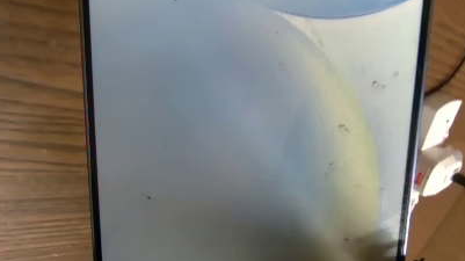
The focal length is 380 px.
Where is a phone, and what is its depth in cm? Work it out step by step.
Pixel: (253, 46)
Edge pixels: (88, 158), (414, 158)
Apparent span = 414 - 88 = 326 px
Real span ≈ 7.3 cm
Depth = focal length · real span / apparent span = 380 · 7.3 / 326 = 8.5 cm
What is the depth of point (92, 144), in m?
0.081
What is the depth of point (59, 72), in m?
0.178
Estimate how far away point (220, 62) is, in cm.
7.9
